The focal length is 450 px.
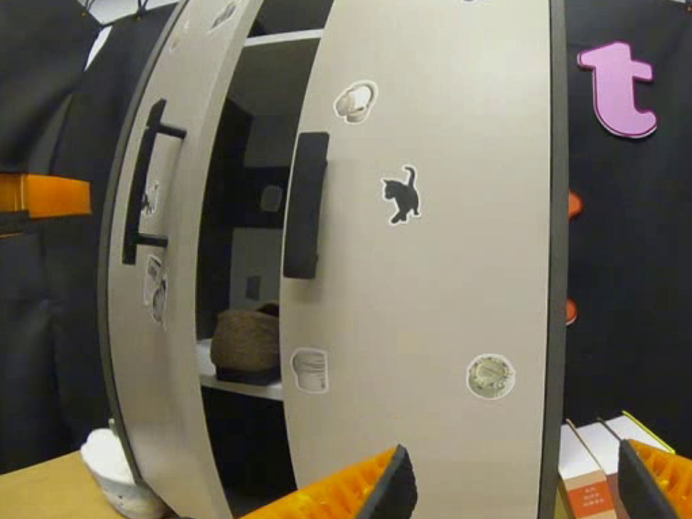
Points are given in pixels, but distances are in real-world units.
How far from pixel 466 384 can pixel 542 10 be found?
454mm

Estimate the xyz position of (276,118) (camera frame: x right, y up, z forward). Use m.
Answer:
(-0.152, 0.302, 0.812)

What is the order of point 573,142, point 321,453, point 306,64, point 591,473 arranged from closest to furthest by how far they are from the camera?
point 591,473 → point 321,453 → point 306,64 → point 573,142

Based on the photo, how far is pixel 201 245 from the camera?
2.381 ft

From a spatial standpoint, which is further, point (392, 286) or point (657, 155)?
point (657, 155)

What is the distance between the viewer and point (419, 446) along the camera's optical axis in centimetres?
38.1

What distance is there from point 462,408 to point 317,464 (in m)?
0.172

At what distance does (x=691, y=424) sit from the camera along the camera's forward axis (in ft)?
2.029

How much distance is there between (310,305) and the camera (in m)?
0.418

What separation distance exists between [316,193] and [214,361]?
10.23 inches

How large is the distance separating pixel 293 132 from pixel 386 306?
1.757ft

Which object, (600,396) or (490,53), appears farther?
(600,396)

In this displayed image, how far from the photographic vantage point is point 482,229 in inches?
14.62

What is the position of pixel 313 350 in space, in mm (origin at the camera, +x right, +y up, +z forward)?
(-35, -98, 416)

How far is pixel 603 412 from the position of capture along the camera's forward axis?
2.299 ft

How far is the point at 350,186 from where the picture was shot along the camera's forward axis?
41.2 cm

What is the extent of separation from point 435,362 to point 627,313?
22.02 inches

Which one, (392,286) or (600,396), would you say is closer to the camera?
(392,286)

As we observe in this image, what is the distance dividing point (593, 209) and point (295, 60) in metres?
0.639

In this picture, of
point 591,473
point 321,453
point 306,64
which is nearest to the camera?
point 591,473

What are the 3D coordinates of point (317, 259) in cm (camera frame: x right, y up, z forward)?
(-2.8, 0.0, 41.6)

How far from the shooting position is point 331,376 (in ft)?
1.345

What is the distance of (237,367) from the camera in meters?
0.469
